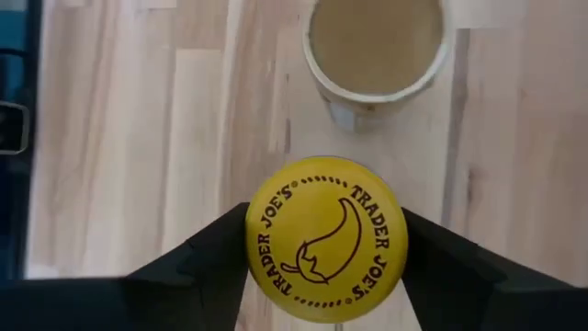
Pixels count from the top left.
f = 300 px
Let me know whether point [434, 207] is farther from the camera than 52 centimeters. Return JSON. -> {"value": false}
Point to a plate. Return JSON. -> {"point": null}
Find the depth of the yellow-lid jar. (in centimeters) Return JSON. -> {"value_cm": 8.3}
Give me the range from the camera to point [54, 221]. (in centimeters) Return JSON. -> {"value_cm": 27.6}
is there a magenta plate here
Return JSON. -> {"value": false}
